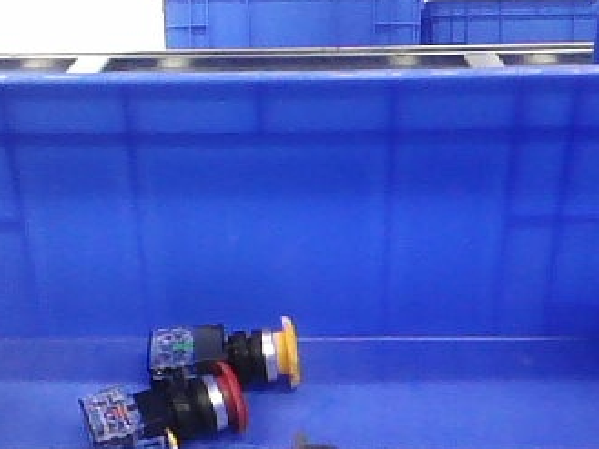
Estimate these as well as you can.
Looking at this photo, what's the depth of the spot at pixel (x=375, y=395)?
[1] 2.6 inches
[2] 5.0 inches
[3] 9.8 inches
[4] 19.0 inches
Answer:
4
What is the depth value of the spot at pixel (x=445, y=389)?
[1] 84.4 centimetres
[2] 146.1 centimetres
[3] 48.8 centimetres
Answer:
3
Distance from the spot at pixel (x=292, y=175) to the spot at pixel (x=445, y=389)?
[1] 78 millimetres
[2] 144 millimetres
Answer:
2
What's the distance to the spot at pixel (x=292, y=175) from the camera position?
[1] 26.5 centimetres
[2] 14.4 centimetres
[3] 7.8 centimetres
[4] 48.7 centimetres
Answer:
4
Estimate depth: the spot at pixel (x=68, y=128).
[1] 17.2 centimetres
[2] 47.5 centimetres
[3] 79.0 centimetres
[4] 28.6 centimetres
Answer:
2
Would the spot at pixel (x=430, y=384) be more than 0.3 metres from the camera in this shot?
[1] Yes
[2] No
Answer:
1
